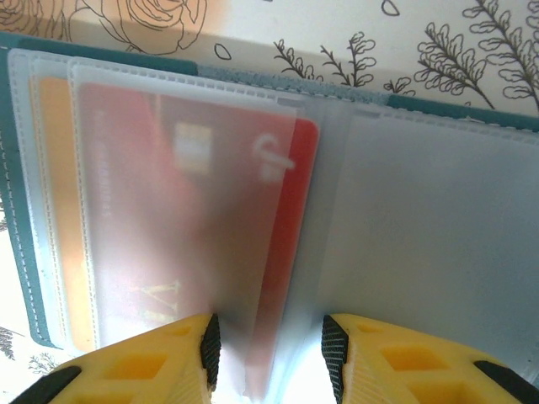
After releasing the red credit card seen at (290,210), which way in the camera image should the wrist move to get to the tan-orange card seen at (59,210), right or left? Left
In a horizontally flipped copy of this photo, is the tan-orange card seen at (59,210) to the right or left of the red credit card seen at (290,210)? Right
